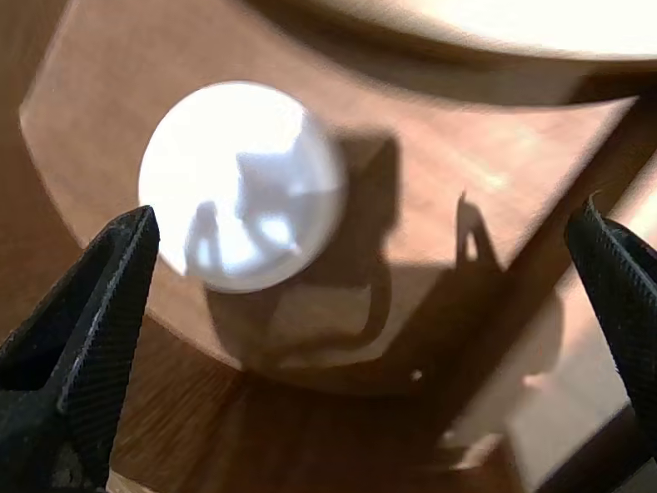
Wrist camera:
<question>Tell me the distance between the camera and the spot at column 378, row 252. Report lengths in meters.</question>
<answer>About 0.254 m.</answer>
<question>The spot at column 115, row 59 is how far from the spot at column 514, row 243 in meters?</question>
<answer>About 0.212 m.</answer>
<question>What's the spatial distance between the spot at column 34, row 58 and the spot at column 52, row 136 in meters?</question>
<answer>About 0.039 m.</answer>
<question>Which is nearer to the camera, would you say: the spot at column 43, row 430 or the spot at column 34, row 58?</question>
<answer>The spot at column 43, row 430.</answer>
<question>Estimate depth: the spot at column 115, row 59. Report lengths in meters.</question>
<answer>About 0.260 m.</answer>
